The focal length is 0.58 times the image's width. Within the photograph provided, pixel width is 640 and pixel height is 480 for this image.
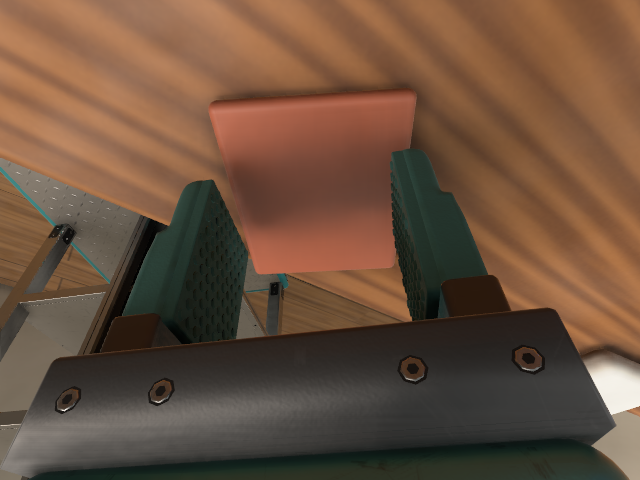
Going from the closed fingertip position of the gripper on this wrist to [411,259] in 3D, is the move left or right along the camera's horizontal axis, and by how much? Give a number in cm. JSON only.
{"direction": "right", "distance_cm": 2.6}

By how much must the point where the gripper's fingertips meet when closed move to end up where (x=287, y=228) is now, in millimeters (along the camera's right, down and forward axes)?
(-10, 6, 24)

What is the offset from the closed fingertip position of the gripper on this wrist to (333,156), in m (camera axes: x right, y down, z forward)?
(0.008, -0.018, -0.001)

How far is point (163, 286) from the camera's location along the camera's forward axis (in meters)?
0.091

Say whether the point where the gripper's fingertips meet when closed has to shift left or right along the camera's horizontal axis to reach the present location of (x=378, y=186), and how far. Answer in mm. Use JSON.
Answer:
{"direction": "right", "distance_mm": 25}

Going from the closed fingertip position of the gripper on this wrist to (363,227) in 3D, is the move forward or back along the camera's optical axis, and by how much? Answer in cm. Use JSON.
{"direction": "forward", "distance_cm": 2.4}

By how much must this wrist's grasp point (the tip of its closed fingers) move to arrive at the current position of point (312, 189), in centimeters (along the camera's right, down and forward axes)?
(0.0, -0.8, 0.9)

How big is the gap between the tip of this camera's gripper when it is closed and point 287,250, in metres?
0.039

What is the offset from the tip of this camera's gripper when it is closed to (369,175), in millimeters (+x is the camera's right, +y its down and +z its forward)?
(21, -13, 5)

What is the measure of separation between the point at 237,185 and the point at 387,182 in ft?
0.181

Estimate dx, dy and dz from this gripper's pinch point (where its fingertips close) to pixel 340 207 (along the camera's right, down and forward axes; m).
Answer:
(0.011, -0.002, 0.016)

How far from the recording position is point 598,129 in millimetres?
131

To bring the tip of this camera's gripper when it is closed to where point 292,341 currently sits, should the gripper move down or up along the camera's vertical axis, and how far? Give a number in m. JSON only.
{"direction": "down", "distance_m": 0.029}

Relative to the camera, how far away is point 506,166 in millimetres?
141

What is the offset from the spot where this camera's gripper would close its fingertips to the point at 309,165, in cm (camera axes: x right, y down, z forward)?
(-0.1, -1.5, 0.1)

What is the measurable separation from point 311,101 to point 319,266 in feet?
0.260

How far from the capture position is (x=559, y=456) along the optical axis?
1.96 inches

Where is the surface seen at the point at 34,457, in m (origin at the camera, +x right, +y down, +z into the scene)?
(-0.047, 0.036, 0.061)

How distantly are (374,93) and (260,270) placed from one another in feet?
0.311

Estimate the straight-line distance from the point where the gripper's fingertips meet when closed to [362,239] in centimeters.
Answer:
3.8
